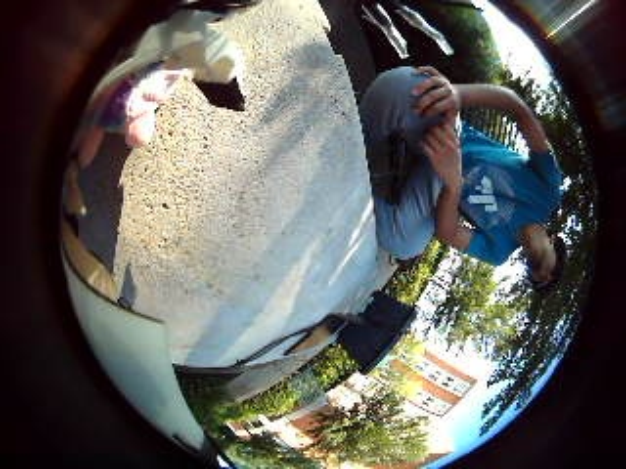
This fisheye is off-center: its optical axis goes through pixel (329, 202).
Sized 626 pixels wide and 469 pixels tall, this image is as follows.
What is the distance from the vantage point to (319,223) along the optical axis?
22.4 centimetres

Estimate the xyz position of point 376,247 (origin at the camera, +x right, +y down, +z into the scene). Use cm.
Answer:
(17.1, 10.7, 48.1)

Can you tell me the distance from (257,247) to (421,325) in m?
5.80

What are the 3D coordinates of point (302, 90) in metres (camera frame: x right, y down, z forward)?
(-0.024, -0.127, 0.120)

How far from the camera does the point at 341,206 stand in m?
0.24

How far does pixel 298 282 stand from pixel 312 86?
0.938 feet

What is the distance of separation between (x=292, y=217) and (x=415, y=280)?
464.5 centimetres

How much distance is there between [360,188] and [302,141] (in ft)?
0.50

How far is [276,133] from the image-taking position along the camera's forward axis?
0.412 ft

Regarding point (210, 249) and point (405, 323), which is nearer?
point (210, 249)

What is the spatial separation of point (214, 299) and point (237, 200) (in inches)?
5.37

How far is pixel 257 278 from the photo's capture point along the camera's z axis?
0.18 m

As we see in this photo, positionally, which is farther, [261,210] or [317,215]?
[317,215]

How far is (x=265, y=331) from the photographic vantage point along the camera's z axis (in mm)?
245

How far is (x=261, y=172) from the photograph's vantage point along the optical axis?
0.433 feet

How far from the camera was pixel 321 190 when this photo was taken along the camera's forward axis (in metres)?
0.20

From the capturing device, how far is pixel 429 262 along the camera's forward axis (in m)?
3.71

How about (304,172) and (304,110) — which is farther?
(304,172)

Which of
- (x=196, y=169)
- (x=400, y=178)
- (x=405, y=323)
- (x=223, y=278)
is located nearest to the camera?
(x=196, y=169)

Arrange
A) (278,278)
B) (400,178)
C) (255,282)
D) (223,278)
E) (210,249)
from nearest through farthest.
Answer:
(210,249), (223,278), (255,282), (278,278), (400,178)

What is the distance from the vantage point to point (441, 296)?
3.62 meters

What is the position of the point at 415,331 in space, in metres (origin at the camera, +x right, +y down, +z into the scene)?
(2.916, 3.767, 3.487)

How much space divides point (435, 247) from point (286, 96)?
5.13m
